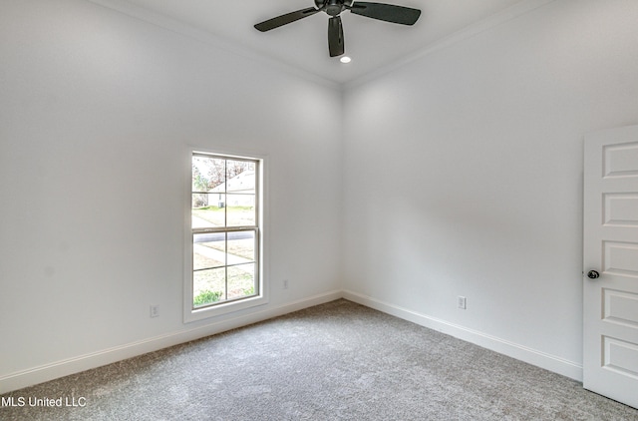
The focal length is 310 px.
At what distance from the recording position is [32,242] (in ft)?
7.47

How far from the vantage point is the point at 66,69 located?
7.88 ft

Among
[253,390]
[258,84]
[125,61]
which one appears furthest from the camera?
[258,84]

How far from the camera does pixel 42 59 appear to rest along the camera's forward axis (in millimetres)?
2314

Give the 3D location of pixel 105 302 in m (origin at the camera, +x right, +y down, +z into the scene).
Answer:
(-1.81, 0.78, 2.59)

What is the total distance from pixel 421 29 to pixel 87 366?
4.23m

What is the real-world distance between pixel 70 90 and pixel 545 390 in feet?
14.1

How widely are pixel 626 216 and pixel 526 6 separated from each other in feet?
6.14

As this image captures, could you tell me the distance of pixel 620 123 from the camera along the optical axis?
2189 millimetres

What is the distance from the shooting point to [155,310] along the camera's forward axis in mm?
2842

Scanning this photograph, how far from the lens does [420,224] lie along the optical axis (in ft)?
11.4

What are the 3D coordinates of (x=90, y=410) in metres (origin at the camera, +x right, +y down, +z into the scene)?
(-1.50, 1.31, 2.01)

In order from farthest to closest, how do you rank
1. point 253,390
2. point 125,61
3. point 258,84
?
point 258,84, point 125,61, point 253,390

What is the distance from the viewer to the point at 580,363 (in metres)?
2.35

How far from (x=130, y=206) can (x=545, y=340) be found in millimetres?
3723

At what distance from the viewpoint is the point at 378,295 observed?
3936mm

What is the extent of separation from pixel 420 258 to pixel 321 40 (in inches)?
102

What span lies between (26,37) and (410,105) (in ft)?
11.4

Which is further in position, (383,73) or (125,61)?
(383,73)

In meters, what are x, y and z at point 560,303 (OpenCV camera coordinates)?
(1.95, 0.75, 2.47)

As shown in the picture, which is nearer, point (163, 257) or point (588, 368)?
point (588, 368)

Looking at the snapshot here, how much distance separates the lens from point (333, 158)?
169 inches

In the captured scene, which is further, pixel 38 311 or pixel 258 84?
pixel 258 84
